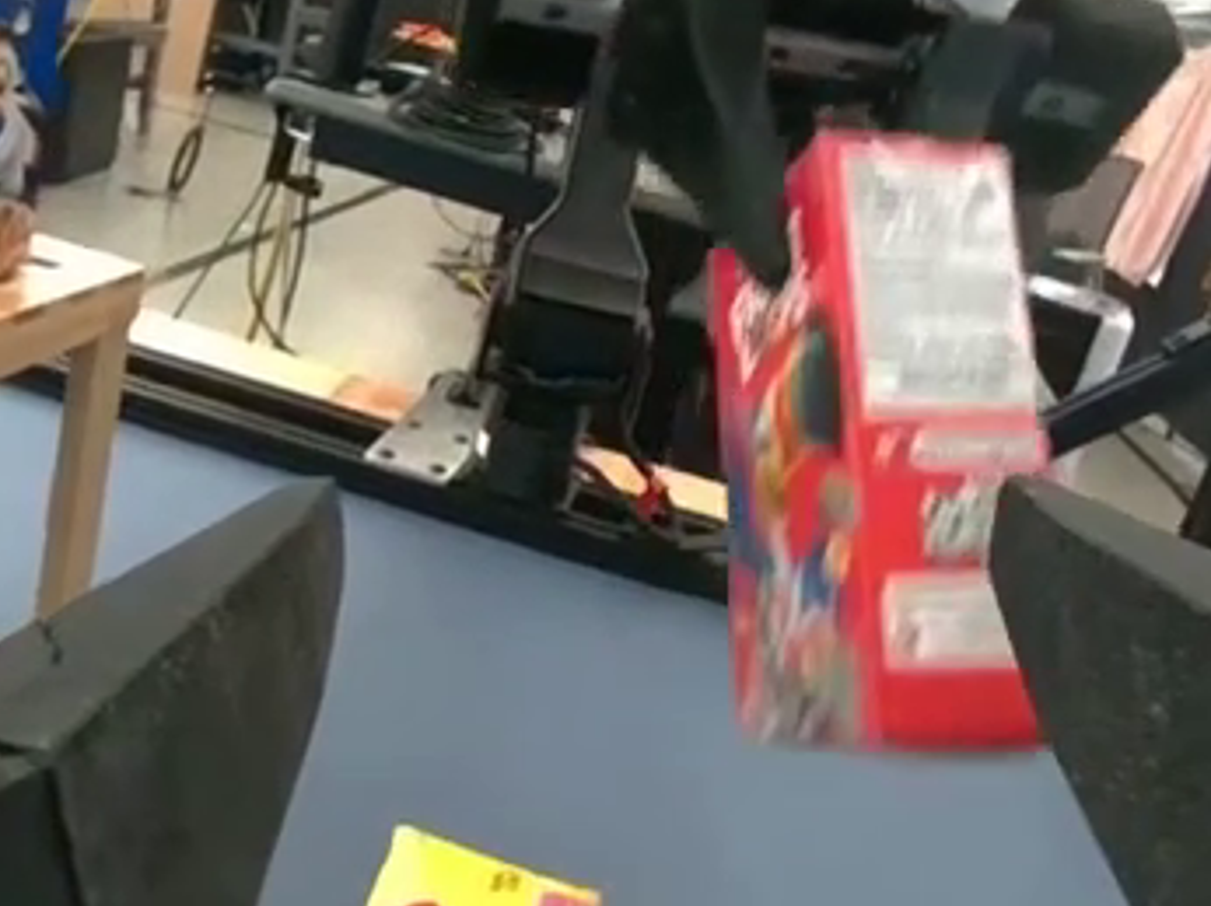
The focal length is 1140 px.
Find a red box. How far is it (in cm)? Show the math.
Pixel: (883, 446)
Endpoints: (862, 132), (900, 746)
Size in pixels = sqrt((900 - 862)^2 + (746 - 132)^2) = 615 px
Physical size: about 11.6 cm
Depth = focal length * physical size / size in pixels = 1140 * 11.6 / 615 = 21.5 cm
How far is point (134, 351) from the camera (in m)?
0.704
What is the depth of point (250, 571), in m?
0.083
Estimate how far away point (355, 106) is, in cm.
108.9
